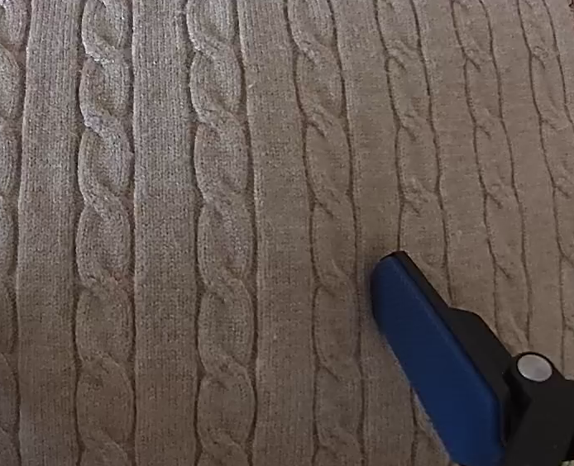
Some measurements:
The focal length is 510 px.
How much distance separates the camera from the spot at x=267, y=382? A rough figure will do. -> Roughly 0.11 m
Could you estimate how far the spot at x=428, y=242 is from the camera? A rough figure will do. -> Roughly 0.12 m
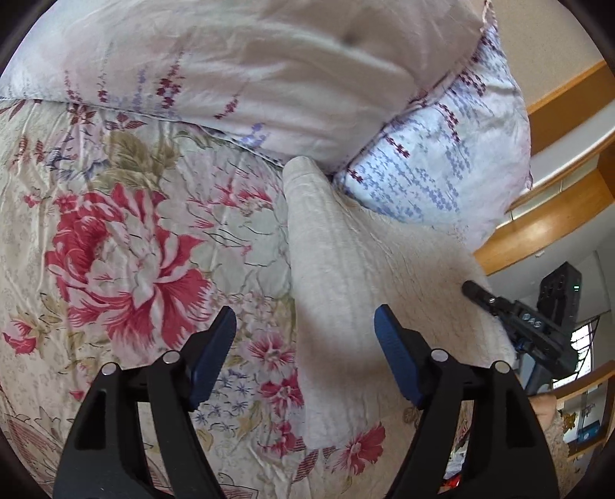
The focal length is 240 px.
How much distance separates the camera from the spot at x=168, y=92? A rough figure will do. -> Roughly 0.13 m
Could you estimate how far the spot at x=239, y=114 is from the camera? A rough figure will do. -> Roughly 0.17 m
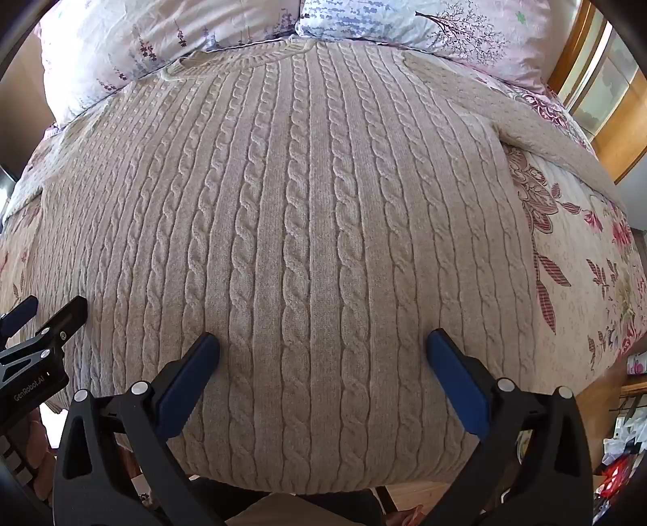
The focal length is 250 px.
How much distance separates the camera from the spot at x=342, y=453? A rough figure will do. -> Roughly 0.09 m
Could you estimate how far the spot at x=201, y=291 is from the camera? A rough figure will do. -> Roughly 0.11 m
